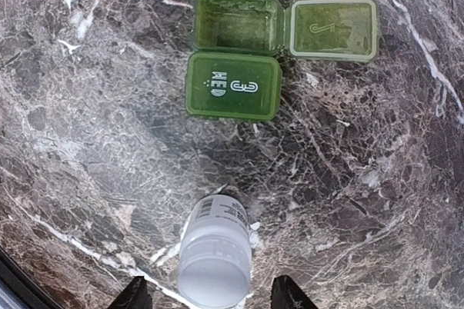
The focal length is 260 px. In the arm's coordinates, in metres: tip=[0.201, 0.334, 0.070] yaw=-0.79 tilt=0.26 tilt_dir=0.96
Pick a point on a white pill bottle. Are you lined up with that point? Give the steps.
White pill bottle: at (214, 252)
Spot straight below the gripper: (211, 289)
Offset right in the picture ≈ 0.001 m
Offset up in the picture ≈ 0.016 m
Picture right, in the arm's axes = (cos(yaw), sin(yaw)) = (cos(-0.79), sin(-0.79)) = (0.704, -0.710)
Picture up, in the arm's axes = (-sin(yaw), cos(yaw)) = (0.710, 0.704)
Move = offset right × picture right + offset up × picture up = 0.001 × (0.704, -0.710) + 0.016 × (0.710, 0.704) = (0.012, 0.011) m
Target = tip + move = (0.201, 0.334) + (0.012, 0.011) = (0.213, 0.345) m
Length of the move = √(0.012² + 0.011²) = 0.016 m
Lined up (within 0.02 m)? 0.016 < 0.02, so yes
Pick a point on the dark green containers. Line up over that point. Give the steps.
Dark green containers: at (235, 46)
Spot straight below the gripper: (211, 289)
Offset right in the picture ≈ 0.010 m
Offset up in the picture ≈ 0.097 m
Picture right, in the arm's axes = (cos(yaw), sin(yaw)) = (cos(-0.79), sin(-0.79)) = (0.704, -0.710)
Picture up, in the arm's axes = (-sin(yaw), cos(yaw)) = (0.710, 0.704)
Move = offset right × picture right + offset up × picture up = 0.010 × (0.704, -0.710) + 0.097 × (0.710, 0.704) = (0.076, 0.061) m
Target = tip + move = (0.201, 0.334) + (0.076, 0.061) = (0.277, 0.395) m
Length of the move = √(0.076² + 0.061²) = 0.097 m
Already lined up (within 0.02 m)? 0.097 ≥ 0.02, so no
